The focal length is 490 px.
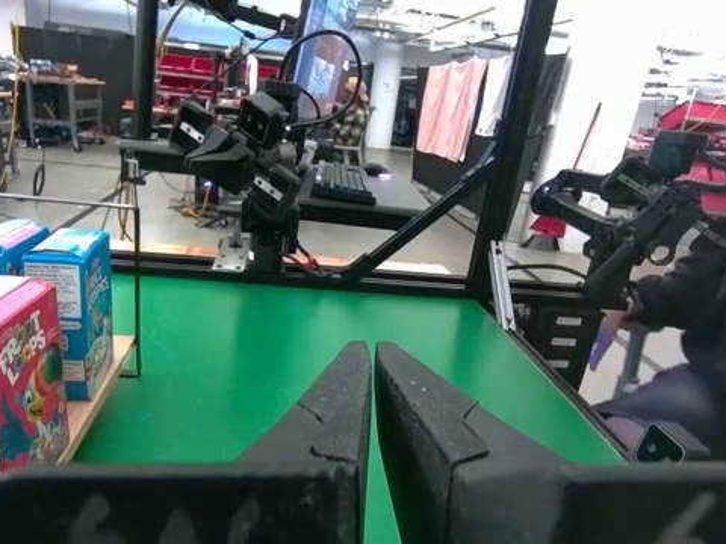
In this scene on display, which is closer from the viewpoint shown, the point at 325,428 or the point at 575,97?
the point at 325,428

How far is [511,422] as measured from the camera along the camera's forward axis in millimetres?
516

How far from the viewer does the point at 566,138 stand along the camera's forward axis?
4.118 metres

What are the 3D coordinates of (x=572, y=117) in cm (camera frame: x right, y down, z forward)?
(167.7, -124.9, 406.8)

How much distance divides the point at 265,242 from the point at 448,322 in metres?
0.307

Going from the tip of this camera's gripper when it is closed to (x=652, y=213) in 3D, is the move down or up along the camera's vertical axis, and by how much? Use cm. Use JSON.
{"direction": "up", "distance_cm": 11.1}

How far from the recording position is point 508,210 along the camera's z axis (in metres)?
0.800

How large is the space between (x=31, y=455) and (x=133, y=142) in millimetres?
1018

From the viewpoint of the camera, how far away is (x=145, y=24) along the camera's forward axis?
1.101 m

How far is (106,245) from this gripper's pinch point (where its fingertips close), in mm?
357

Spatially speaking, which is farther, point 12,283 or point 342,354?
point 12,283

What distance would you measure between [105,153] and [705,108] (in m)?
5.755

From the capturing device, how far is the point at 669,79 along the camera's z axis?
422.4 cm

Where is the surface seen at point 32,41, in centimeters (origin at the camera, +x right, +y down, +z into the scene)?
(-326.3, -228.0, 458.5)

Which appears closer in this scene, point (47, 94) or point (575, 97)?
point (575, 97)

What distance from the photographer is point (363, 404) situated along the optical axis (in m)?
0.075

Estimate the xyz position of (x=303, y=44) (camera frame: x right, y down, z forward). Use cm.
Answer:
(-12.4, -46.5, 99.6)

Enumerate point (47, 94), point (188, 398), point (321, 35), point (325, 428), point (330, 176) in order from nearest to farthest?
1. point (325, 428)
2. point (188, 398)
3. point (321, 35)
4. point (330, 176)
5. point (47, 94)

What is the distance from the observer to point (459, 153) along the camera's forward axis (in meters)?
5.572

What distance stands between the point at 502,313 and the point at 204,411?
1.573 feet

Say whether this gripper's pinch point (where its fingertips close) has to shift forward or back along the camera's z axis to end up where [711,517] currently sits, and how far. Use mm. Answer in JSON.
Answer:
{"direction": "back", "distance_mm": 72}

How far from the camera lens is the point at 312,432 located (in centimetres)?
6.5

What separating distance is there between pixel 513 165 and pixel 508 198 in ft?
0.170

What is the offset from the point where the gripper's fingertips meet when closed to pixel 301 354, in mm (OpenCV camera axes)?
(-77, 79, 476)

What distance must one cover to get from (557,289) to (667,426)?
18.06 inches

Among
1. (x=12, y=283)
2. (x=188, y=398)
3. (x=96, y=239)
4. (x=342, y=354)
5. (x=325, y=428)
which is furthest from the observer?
(x=188, y=398)

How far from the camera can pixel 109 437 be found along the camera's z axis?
40.0 cm
